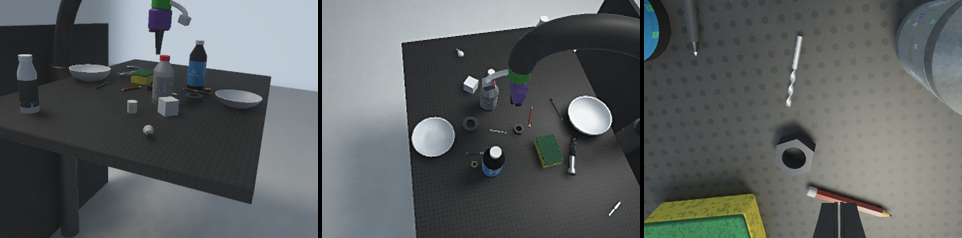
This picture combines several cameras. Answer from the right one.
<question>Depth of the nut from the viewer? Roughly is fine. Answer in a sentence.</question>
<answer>The image puts the nut at a depth of 10 inches.</answer>
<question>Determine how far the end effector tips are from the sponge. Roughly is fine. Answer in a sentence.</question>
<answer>The gap from the gripper tips to the sponge is around 7 inches.</answer>
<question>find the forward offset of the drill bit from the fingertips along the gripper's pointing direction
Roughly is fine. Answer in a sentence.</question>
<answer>Along the tool axis, the drill bit sits beyond the tool tip by 5 inches.</answer>
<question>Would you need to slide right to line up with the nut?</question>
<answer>nope</answer>
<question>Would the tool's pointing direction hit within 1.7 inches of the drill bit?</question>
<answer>nope</answer>
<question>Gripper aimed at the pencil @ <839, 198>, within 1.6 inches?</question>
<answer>nope</answer>
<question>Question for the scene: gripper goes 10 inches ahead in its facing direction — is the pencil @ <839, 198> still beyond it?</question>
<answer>nope</answer>
